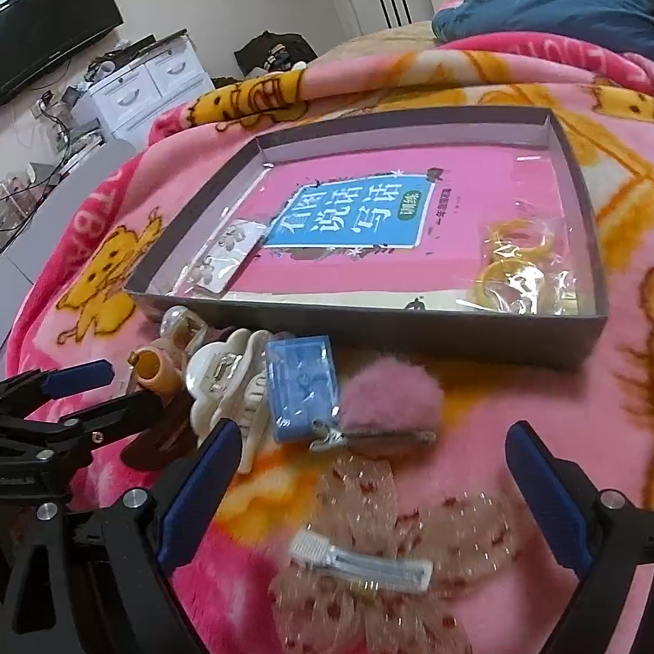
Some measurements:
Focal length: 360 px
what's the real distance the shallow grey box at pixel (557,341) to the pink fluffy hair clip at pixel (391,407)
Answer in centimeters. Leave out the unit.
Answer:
7.3
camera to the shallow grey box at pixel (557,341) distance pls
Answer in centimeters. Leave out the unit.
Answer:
13.2
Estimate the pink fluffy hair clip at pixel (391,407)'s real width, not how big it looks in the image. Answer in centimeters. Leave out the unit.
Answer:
3.9
